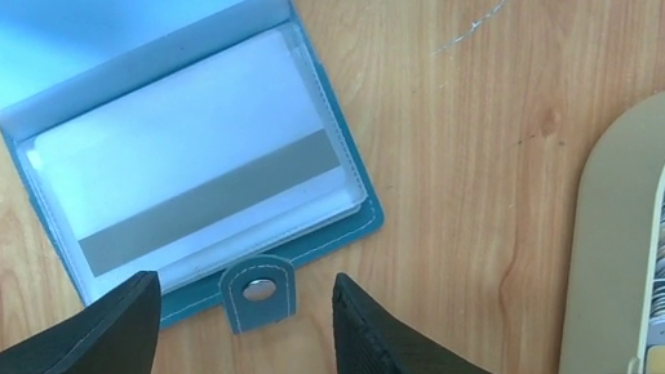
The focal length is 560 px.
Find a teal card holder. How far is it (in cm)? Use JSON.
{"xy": [143, 65], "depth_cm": 17.0}
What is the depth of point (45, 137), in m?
0.172
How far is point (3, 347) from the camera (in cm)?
19.2
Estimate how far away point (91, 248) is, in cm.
17.4
